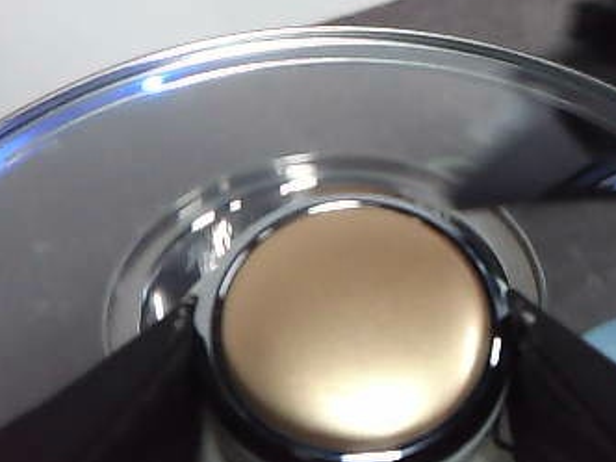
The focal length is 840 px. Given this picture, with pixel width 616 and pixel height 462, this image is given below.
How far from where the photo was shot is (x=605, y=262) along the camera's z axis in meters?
0.576

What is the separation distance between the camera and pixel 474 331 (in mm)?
107

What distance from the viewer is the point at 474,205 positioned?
20.4cm

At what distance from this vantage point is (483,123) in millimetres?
203

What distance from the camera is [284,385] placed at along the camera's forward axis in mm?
103

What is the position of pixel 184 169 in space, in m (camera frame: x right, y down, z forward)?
(-0.029, -0.014, 0.198)

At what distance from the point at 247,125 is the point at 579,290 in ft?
1.395

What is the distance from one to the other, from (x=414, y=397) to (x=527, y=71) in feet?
0.401

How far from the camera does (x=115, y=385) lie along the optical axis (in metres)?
0.102

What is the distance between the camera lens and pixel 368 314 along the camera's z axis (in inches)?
4.26

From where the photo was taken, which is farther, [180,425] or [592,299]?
[592,299]

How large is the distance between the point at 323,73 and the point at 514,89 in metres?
0.047

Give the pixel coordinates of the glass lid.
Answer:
(26, 242)

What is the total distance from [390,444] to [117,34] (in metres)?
0.828

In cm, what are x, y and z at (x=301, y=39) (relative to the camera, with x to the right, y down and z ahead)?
(-0.2, -4.7, 20.2)

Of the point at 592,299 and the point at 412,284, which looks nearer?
the point at 412,284

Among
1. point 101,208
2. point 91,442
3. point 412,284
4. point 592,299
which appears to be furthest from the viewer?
point 592,299

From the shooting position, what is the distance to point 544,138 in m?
0.202
